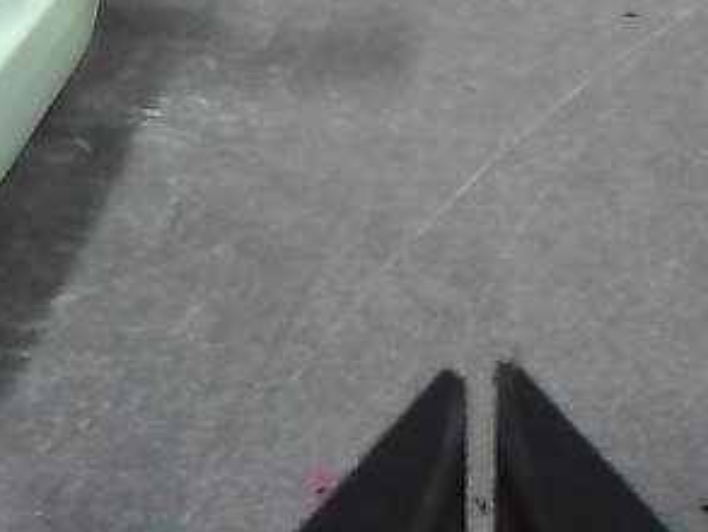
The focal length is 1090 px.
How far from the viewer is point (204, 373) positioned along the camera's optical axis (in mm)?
289

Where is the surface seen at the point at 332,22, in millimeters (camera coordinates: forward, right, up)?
(434, -9, 98)

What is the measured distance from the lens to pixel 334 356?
0.291 m

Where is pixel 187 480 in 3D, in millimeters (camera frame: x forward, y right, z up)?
(264, -38, -49)

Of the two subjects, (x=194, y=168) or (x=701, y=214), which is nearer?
(x=701, y=214)

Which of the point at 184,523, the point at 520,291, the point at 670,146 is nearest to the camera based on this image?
the point at 184,523

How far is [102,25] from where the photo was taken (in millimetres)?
437

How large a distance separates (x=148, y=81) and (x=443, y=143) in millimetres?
114

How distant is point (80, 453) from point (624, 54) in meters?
0.247

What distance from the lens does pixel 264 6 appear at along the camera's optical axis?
1.465 ft

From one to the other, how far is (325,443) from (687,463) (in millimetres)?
86

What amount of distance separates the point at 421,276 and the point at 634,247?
0.065 meters

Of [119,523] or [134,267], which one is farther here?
[134,267]

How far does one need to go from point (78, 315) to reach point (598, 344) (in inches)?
5.52

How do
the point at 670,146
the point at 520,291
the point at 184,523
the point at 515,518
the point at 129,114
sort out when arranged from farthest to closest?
the point at 129,114 > the point at 670,146 > the point at 520,291 > the point at 184,523 > the point at 515,518

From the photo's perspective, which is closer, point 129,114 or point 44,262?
point 44,262

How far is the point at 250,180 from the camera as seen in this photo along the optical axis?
0.353 meters

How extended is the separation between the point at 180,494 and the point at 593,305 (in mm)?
119

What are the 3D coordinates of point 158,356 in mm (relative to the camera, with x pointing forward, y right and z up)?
(295, -50, -23)

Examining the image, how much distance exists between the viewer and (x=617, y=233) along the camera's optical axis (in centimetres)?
32.4

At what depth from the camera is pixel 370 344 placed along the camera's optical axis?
29.4 cm

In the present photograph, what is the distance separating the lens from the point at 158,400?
0.284m

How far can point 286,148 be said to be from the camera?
0.366 metres
